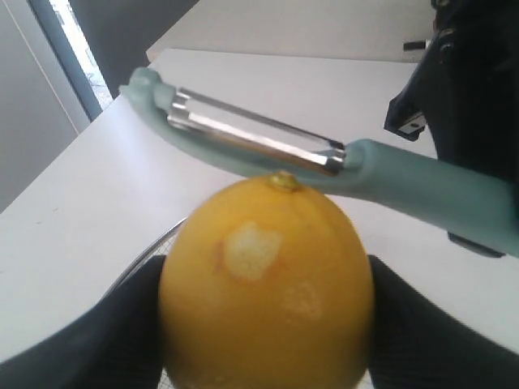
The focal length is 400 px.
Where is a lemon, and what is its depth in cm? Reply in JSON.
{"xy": [266, 279], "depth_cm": 8.2}
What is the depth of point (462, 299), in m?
0.355
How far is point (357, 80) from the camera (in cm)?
63.6
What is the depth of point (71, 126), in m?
0.787
